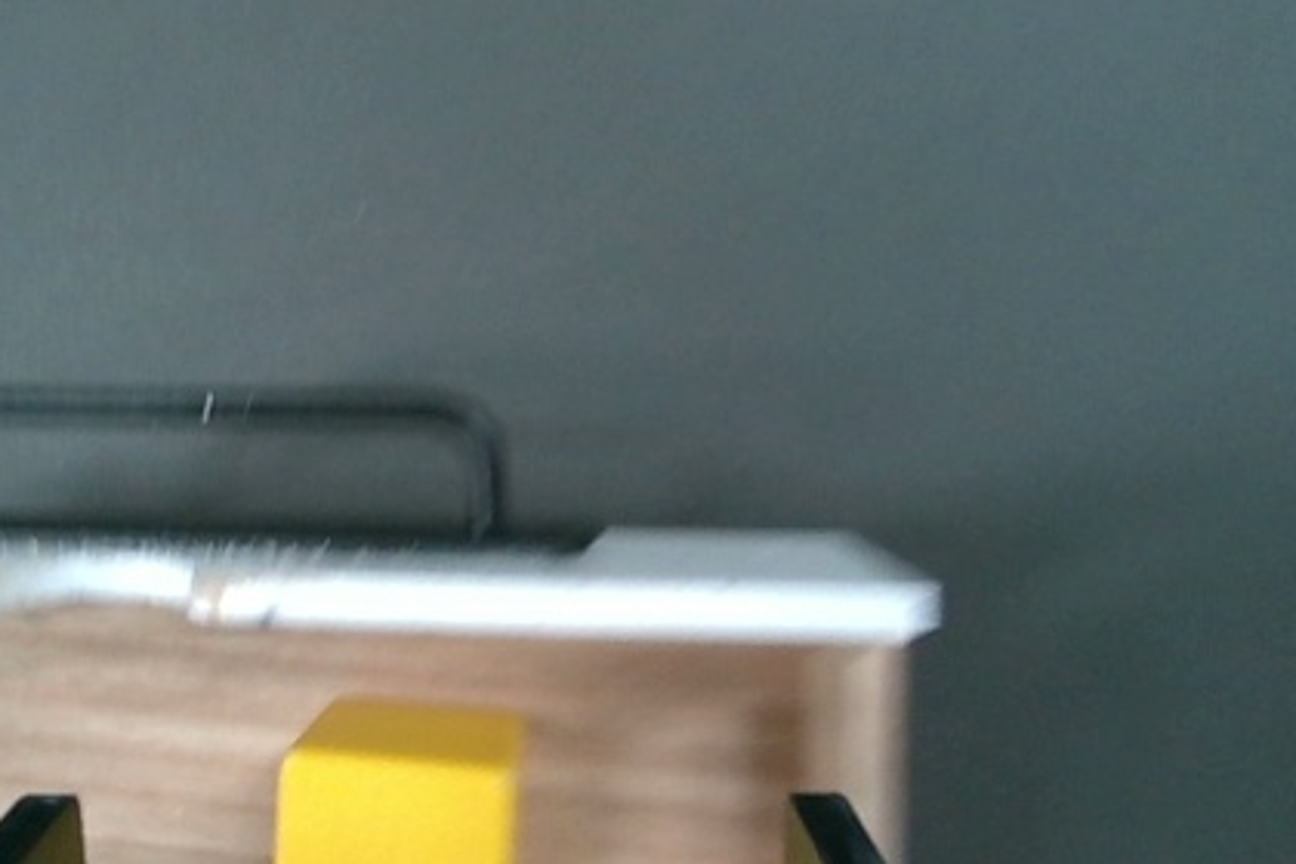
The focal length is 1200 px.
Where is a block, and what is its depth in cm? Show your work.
Pixel: (396, 843)
Edges: (276, 838), (516, 857)
Span in the image = √((516 - 276)² + (857 - 838)²) = 241 px
Actual span ≈ 4.9 cm
Distance = focal length × actual span / span in the image = 1200 × 4.9 / 241 = 24.4 cm
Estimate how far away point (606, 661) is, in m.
0.292
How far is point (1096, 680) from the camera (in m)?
0.403
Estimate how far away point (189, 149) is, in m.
0.410
